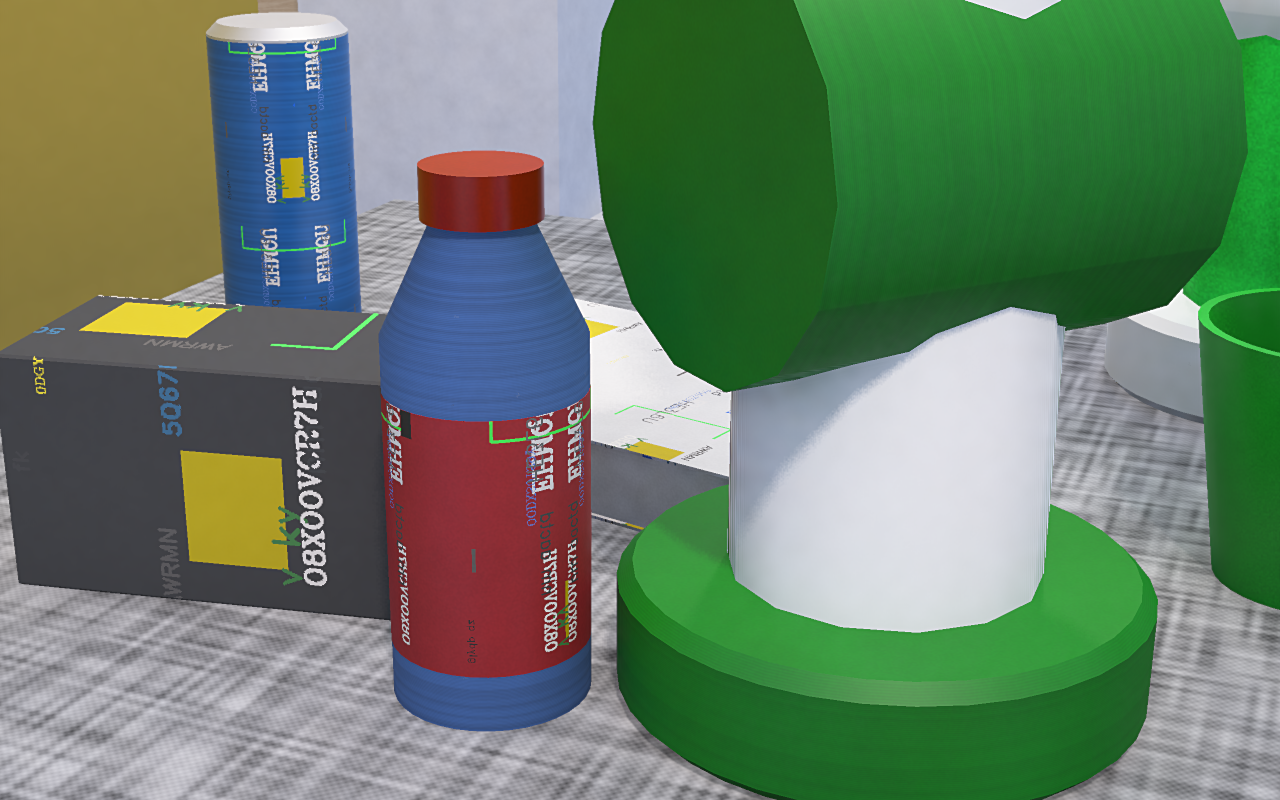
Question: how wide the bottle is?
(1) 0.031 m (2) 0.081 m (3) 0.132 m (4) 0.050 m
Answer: 4

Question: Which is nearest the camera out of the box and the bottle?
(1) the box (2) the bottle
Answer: 2

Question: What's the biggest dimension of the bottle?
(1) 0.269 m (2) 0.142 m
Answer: 2

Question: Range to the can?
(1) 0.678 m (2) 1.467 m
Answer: 1

